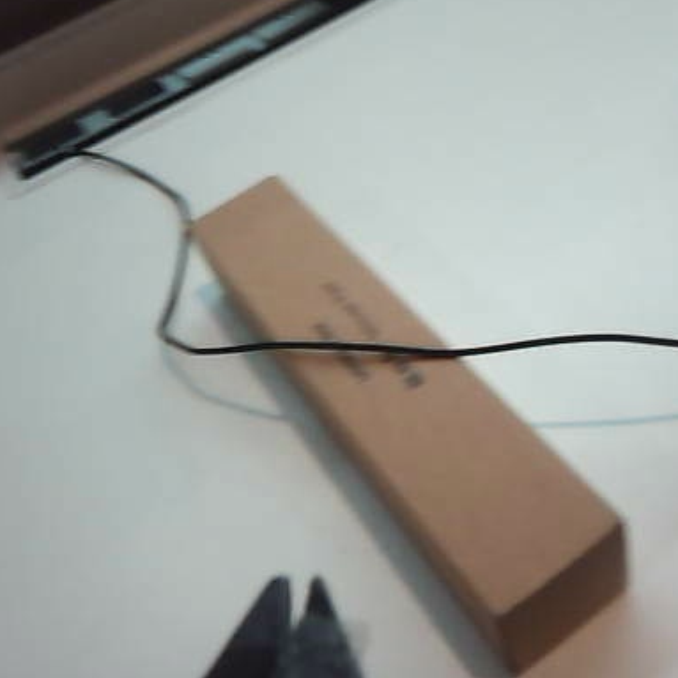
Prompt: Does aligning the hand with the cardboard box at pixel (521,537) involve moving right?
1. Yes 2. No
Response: 1

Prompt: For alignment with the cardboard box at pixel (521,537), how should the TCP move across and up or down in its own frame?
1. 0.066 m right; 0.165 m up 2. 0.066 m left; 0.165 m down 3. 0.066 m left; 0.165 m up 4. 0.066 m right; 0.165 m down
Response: 4

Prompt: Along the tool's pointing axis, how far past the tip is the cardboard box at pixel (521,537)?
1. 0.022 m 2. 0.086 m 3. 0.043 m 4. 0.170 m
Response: 4

